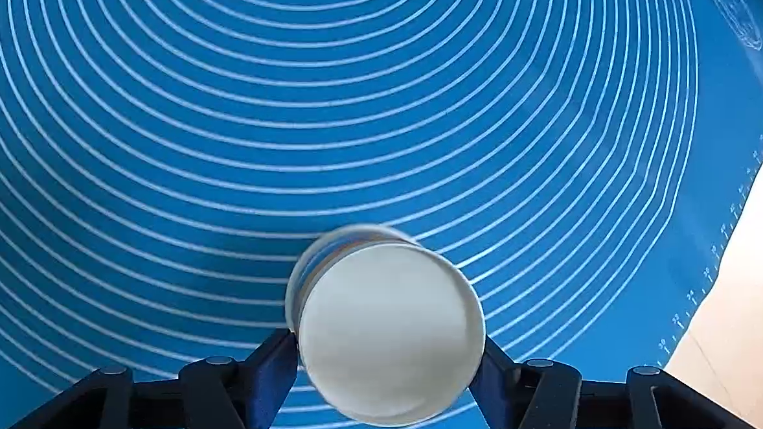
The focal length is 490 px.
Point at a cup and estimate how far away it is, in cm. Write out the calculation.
Location: (384, 317)
Edges: (335, 407), (425, 249)
Size in the image = sqrt((425 - 335)^2 + (407 - 249)^2) = 182 px
Physical size ≈ 4.5 cm
Distance = focal length * physical size / size in the image = 490 * 4.5 / 182 = 12.1 cm
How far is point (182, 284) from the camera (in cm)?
19.5
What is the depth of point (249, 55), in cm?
20.4
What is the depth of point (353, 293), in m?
0.115
